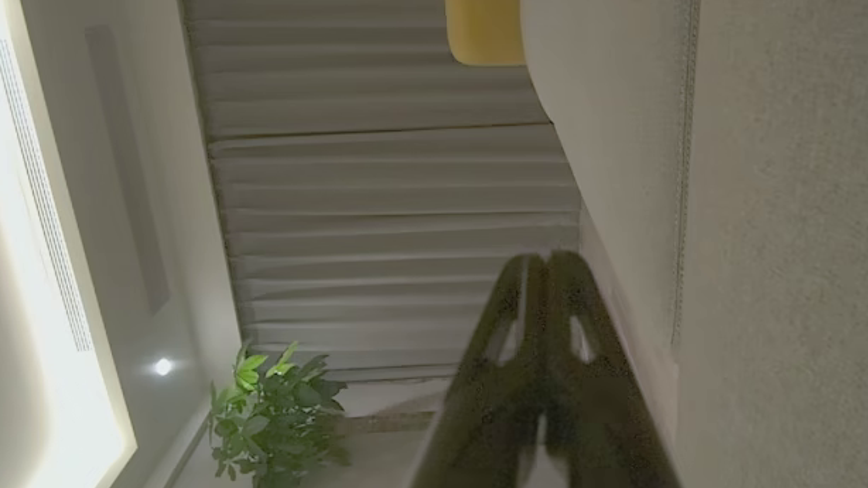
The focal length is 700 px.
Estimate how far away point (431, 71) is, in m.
3.518
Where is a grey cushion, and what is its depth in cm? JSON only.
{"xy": [622, 44], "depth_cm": 69.4}
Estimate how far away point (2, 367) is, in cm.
247.7
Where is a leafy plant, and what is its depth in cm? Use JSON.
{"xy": [276, 408], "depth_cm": 331.0}
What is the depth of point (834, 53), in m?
0.223
